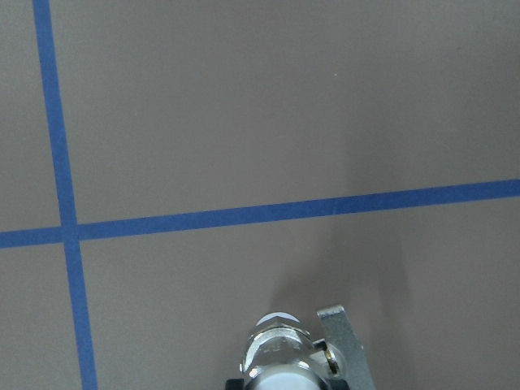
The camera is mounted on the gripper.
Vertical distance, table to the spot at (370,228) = 0 millimeters.
